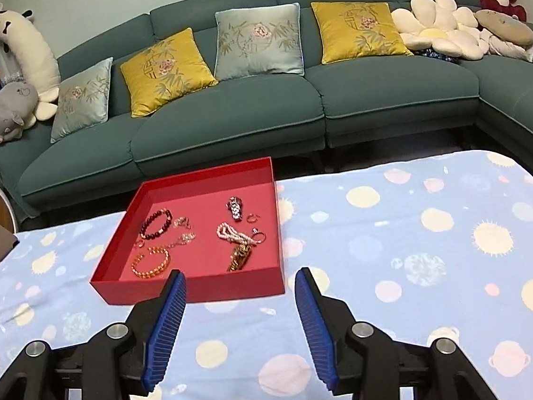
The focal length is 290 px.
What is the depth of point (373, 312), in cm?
25.6
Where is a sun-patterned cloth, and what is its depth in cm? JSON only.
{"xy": [458, 247], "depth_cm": 27.8}
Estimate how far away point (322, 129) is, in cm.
95.2
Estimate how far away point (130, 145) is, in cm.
103.1
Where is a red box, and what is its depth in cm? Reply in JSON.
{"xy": [198, 195], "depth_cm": 52.1}
